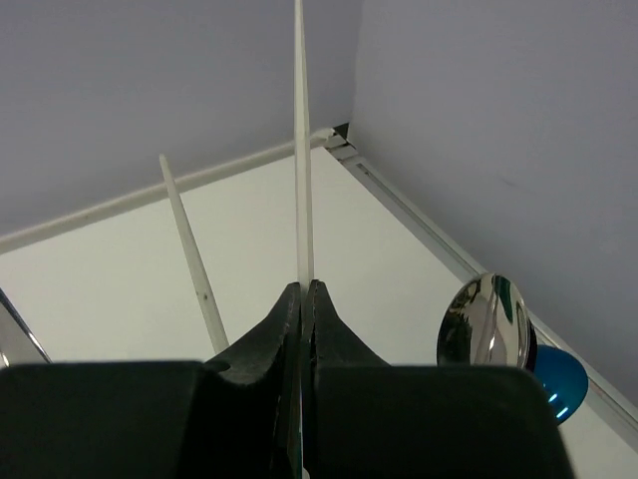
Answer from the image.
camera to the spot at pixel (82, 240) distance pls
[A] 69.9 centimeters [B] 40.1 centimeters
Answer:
B
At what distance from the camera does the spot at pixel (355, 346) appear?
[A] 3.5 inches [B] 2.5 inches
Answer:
A
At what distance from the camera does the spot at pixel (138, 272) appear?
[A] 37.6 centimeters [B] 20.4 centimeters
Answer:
A
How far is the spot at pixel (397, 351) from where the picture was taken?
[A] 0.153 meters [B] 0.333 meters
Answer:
B
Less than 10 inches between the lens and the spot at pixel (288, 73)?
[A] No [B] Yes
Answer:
A
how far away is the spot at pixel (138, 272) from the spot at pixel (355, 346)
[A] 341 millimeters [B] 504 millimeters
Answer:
A
